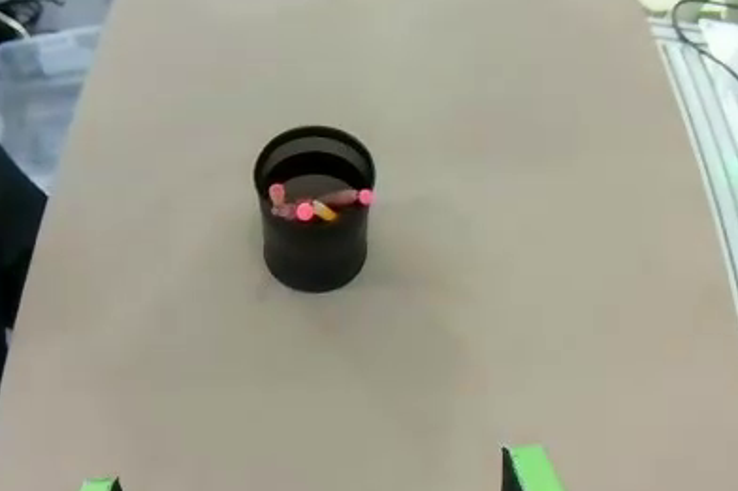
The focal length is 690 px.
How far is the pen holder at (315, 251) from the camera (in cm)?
50.9
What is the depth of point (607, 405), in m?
0.476
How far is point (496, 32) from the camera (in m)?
0.657
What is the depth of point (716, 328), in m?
0.501
